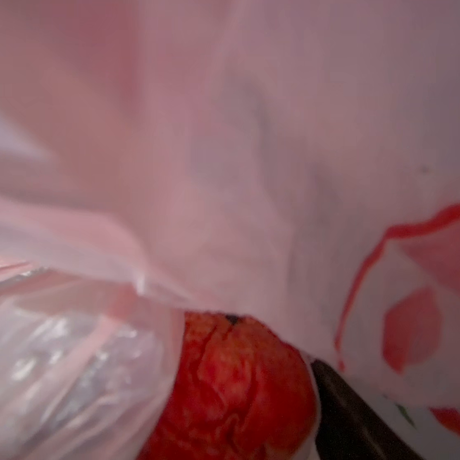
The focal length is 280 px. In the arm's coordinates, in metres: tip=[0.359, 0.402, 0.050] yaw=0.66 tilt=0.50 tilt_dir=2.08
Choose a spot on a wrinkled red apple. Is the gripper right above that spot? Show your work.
Wrinkled red apple: pixel (236, 392)
Where the gripper would land: (213, 372)
Offset right in the picture ~ 0.004 m
Offset up in the picture ~ 0.004 m
Picture right, in the arm's axes = (cos(yaw), sin(yaw)) = (cos(0.66), sin(0.66)) = (0.790, 0.613)
Picture up, in the arm's axes = (-sin(yaw), cos(yaw)) = (-0.613, 0.790)
Move = offset right * picture right + offset up * picture up = 0.004 * (0.790, 0.613) + 0.004 * (-0.613, 0.790) = (0.001, 0.006) m
Goal = tip + move = (0.359, 0.402) + (0.001, 0.006) = (0.360, 0.408) m
Distance to move = sqrt(0.001**2 + 0.006**2) = 0.006 m
Lined up (within 0.02 m)? 0.006 < 0.02, so yes
